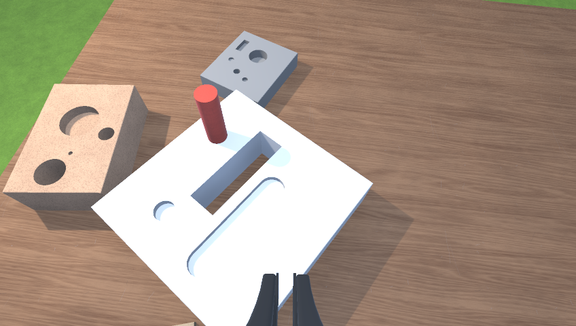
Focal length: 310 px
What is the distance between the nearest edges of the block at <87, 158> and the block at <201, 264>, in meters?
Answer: 0.006 meters
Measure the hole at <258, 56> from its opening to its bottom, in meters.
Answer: 0.014 meters
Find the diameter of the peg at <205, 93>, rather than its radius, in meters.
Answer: 0.022 meters
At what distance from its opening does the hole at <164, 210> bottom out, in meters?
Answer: 0.007 meters
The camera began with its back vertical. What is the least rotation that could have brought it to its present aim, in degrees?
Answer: 60 deg
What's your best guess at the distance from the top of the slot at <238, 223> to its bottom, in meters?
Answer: 0.006 meters
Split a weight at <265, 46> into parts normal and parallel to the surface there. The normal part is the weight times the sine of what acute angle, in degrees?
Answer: 90 deg
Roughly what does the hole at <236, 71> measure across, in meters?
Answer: 0.009 meters
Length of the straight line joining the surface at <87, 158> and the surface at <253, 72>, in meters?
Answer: 0.224 meters
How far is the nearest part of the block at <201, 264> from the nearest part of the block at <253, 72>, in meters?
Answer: 0.012 meters
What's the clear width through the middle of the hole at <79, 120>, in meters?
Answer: 0.042 meters
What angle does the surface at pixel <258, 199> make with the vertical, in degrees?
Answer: 90 deg
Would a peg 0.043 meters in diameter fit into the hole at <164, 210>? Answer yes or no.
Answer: no
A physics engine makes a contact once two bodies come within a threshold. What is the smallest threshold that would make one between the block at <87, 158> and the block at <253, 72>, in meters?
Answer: 0.079 meters
